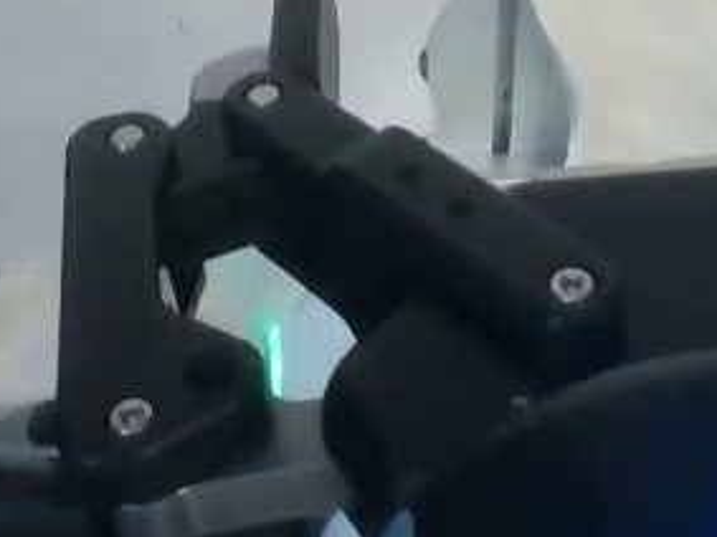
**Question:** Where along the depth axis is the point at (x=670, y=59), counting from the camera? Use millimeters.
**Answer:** It's 691 millimeters away.

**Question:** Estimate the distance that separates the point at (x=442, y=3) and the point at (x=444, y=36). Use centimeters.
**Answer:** Around 1.8 centimeters, point to point.

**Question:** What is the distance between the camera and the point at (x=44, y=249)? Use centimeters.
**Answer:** It's 76.5 centimeters away.

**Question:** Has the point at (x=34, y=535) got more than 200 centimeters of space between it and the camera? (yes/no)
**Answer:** no

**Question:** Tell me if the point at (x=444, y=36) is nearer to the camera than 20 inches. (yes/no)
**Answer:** no

